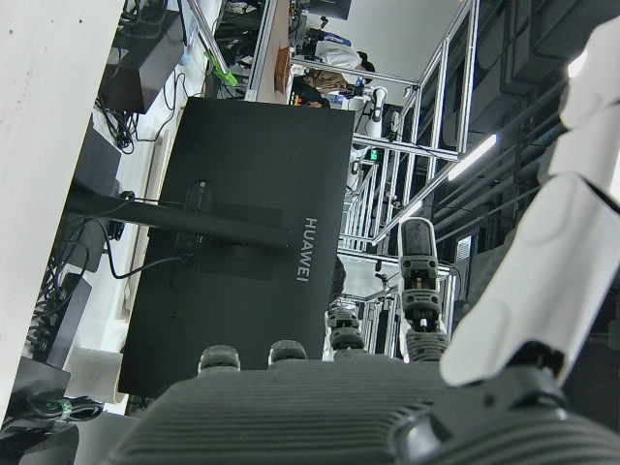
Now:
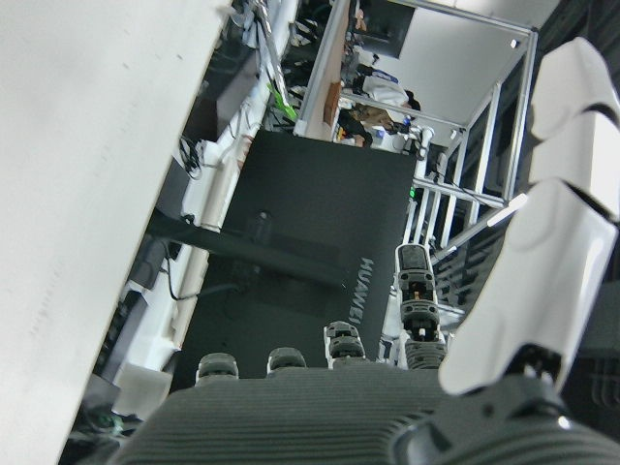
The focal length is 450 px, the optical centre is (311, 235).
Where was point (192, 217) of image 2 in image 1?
[131, 194]
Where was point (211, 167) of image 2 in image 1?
[149, 141]
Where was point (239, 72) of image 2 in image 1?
[162, 37]
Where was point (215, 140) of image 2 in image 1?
[145, 112]
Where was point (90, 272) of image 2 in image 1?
[4, 254]
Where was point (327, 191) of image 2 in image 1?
[266, 154]
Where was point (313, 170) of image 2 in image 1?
[249, 134]
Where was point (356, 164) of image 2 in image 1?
[292, 124]
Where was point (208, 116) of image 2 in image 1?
[132, 86]
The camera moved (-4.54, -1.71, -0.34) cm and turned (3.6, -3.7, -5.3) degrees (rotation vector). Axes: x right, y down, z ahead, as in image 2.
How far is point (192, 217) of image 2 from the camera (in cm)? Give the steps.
Match in image 1: (131, 194)
Lens distortion: small
Without the rotation = (131, 194) rotated by (-3.6, 3.7, 5.3) degrees = (168, 208)
Disparity in x = 168 - 192 = -24 px
Pixels from centre = 168 - 311 = -143 px
Depth = (focal length * move right - pixels from centre * move ahead) / disparity = (450 * (-4.54) - (-143) * (-0.34)) / (-24) = (-2043 - 48.62) / (-24) = -2091.62 / (-24) = 87.2 cm
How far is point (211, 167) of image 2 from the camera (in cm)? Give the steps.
Match in image 1: (149, 141)
Lens distortion: small
Without the rotation = (149, 141) rotated by (-3.6, 3.7, 5.3) degrees = (190, 159)
Disparity in x = 190 - 211 = -21 px
Pixels from centre = 190 - 311 = -121 px
Depth = (focal length * move right - pixels from centre * move ahead) / disparity = (450 * (-4.54) - (-121) * (-0.34)) / (-21) = (-2043 - 41.14) / (-21) = -2084.14 / (-21) = 99.2 cm
